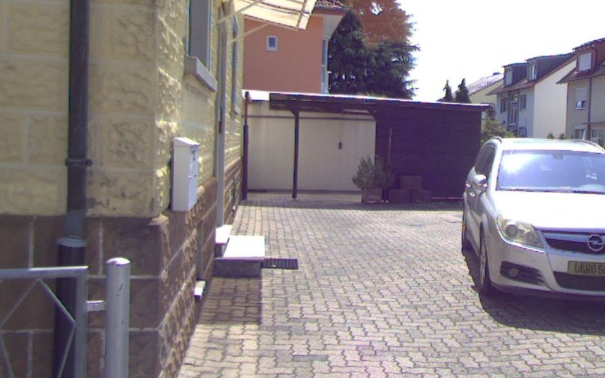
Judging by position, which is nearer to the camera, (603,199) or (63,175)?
(63,175)

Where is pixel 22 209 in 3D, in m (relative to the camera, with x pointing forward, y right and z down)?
(3.32, -1.23, 0.09)

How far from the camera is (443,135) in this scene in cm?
1617

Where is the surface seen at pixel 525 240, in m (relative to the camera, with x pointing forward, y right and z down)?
(5.71, 1.89, 0.42)

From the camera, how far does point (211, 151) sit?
8438mm

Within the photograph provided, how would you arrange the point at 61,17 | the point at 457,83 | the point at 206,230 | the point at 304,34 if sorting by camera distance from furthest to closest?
1. the point at 457,83
2. the point at 304,34
3. the point at 206,230
4. the point at 61,17

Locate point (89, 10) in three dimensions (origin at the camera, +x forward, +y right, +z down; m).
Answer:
(3.27, -0.94, -0.77)

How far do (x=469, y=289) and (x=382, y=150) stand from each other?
32.1 ft

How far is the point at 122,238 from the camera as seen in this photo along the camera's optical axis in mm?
3304

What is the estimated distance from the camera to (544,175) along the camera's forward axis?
8.76 meters

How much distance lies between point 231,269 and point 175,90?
114 inches

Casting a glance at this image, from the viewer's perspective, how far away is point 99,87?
3280 millimetres

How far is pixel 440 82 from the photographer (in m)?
70.1

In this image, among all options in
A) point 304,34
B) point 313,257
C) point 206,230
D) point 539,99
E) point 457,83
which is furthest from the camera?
point 457,83

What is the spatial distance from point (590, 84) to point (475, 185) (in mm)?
44081

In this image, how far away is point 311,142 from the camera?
18912 mm

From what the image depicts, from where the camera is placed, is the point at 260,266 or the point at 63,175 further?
the point at 260,266

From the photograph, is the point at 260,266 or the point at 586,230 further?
the point at 260,266

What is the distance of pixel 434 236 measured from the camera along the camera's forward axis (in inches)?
386

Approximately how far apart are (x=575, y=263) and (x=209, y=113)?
12.4ft

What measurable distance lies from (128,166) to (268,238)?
243 inches

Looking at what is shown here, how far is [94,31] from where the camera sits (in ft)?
10.7

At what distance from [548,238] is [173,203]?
3258mm
